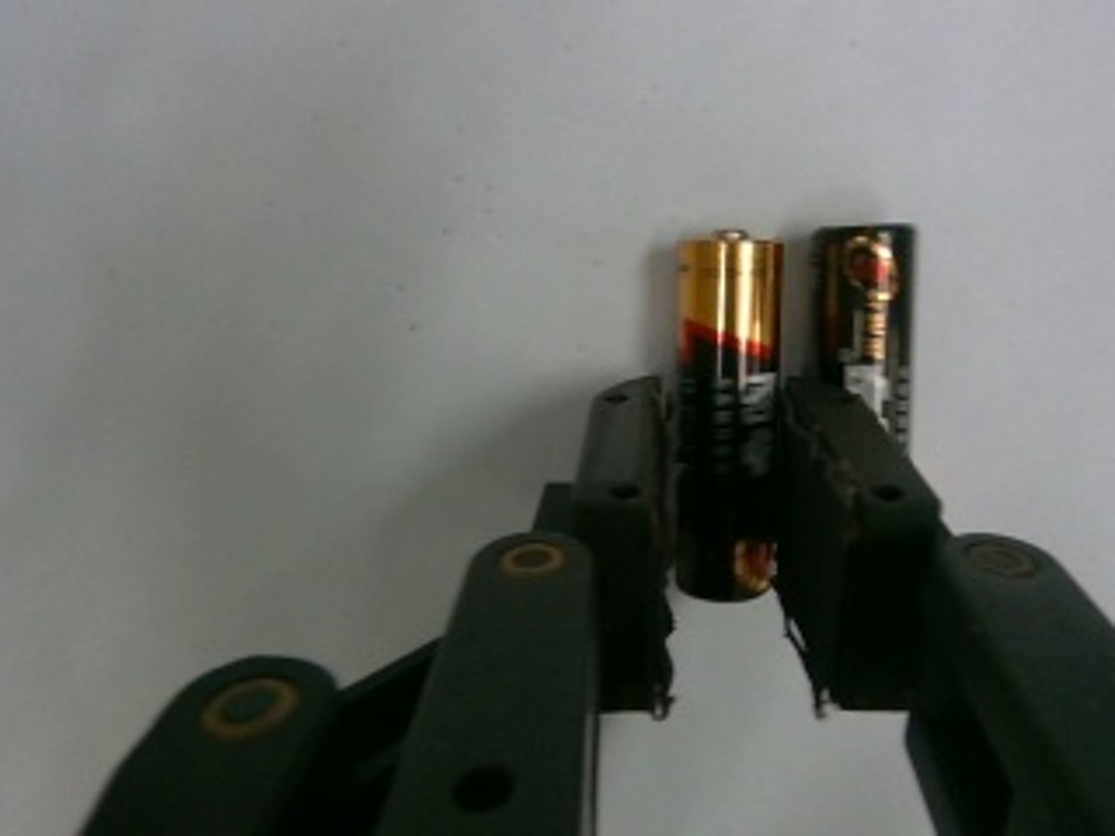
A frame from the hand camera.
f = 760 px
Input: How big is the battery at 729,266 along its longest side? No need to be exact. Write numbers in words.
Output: Two inches
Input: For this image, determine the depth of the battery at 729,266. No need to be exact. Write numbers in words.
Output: Three inches
